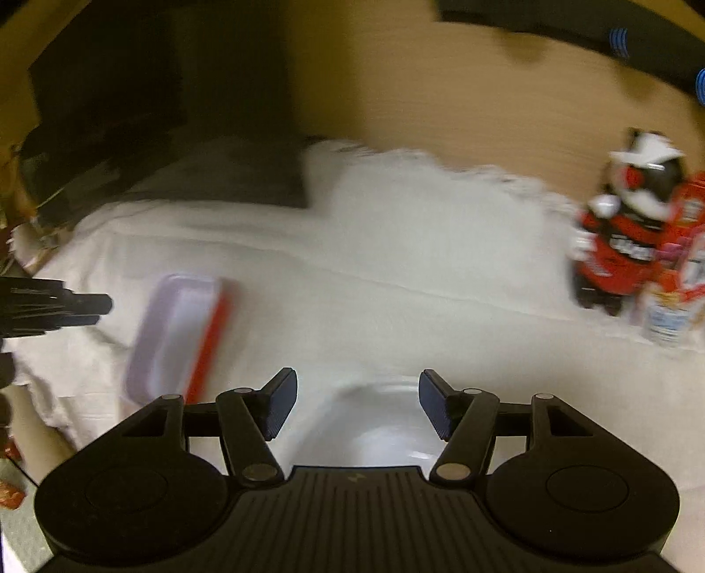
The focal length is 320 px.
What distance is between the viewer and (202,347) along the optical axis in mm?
328

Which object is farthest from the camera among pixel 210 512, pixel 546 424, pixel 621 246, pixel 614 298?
pixel 614 298

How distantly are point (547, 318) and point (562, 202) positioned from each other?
6.50 inches

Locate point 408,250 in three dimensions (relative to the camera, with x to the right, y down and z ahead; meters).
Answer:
(0.067, -0.059, 0.418)

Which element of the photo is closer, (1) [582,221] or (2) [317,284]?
(1) [582,221]

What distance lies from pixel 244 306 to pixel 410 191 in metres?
0.26

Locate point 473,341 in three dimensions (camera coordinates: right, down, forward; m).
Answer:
(0.133, 0.051, 0.354)

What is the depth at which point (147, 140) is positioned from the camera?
40.2cm

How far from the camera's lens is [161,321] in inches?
15.29

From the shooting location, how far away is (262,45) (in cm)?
26.5

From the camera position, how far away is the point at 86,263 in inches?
19.20

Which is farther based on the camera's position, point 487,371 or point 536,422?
point 487,371

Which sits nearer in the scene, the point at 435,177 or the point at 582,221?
the point at 582,221

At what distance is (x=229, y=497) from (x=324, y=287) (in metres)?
0.37

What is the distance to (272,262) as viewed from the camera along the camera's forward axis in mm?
424

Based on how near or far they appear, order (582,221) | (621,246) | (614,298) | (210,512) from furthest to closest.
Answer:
(614,298) → (582,221) → (621,246) → (210,512)

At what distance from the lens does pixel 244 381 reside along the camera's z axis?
1.136 feet

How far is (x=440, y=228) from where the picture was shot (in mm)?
409

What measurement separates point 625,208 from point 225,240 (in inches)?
19.89

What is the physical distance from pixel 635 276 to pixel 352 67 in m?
0.44

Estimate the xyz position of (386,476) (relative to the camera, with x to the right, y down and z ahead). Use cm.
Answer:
(0.6, 3.4, 5.4)

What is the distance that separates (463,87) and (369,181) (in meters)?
0.18

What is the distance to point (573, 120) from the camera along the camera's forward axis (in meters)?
0.30
